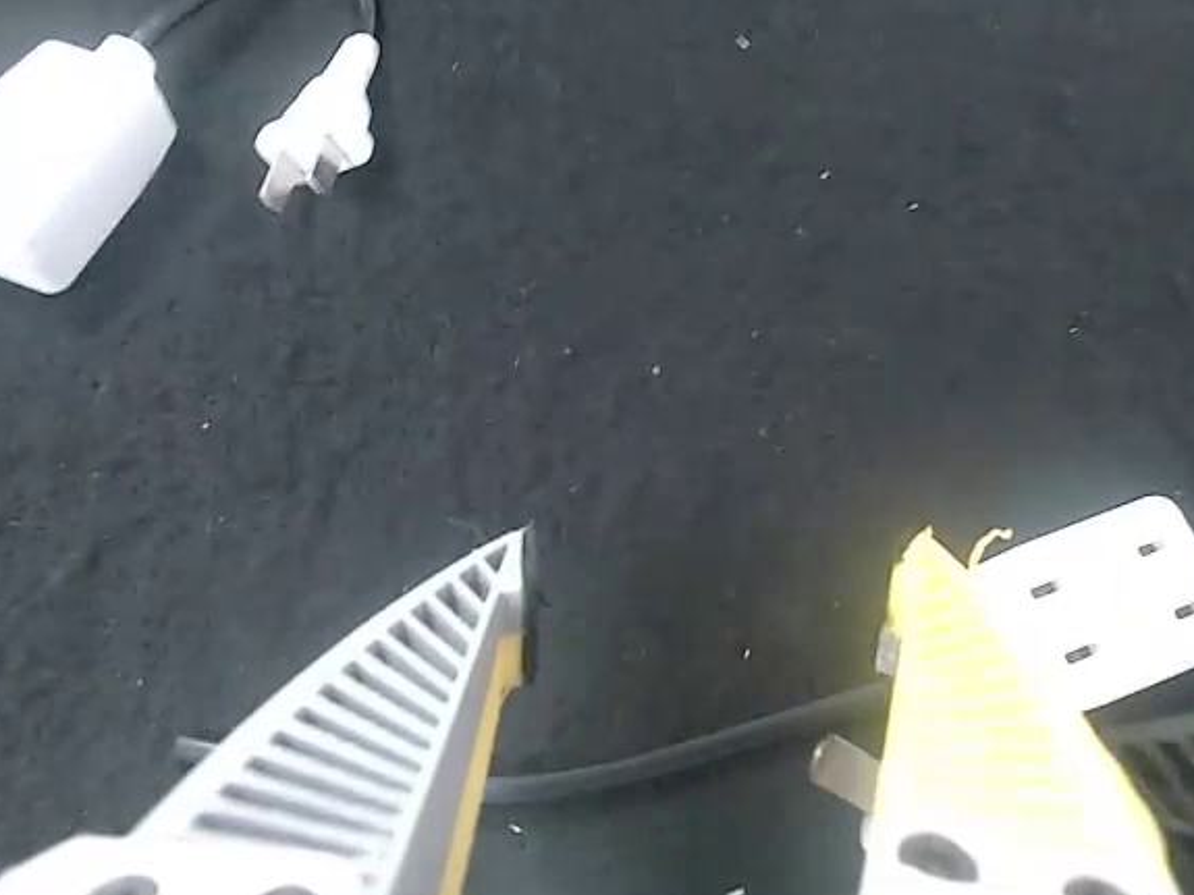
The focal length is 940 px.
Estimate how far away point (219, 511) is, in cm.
18.3
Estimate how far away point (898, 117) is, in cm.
24.0
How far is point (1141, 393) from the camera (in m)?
0.208
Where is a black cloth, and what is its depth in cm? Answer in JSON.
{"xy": [819, 241], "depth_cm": 22.2}
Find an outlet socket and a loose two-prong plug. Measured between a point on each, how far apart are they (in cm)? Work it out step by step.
Outlet socket: pixel (71, 127), depth ≈ 19.2 cm
Loose two-prong plug: pixel (310, 127), depth ≈ 20.6 cm
Difference across the image ≈ 4.4 cm
Depth difference = 20.6 - 19.2 = 1.4 cm
Distance = √(difference across the image² + depth difference²) = √(4.4² + 1.4²) = 4.6 cm
